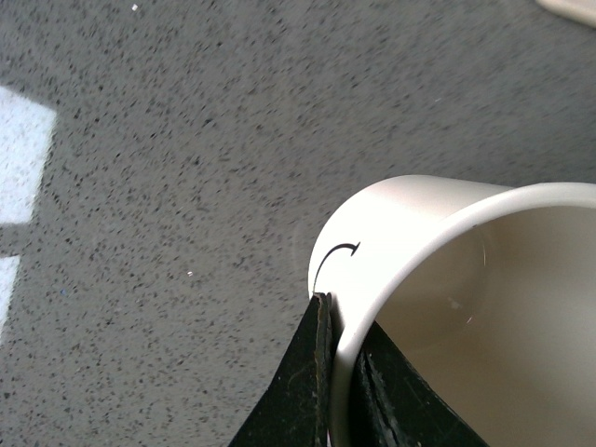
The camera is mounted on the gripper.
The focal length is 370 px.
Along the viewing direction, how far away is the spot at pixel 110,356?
212 mm.

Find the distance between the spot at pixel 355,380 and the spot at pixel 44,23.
251 mm.

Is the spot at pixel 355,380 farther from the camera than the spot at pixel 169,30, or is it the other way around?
The spot at pixel 169,30.

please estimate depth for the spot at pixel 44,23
208 mm.

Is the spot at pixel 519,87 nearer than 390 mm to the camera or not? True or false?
True.

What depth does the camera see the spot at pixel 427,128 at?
222 mm.

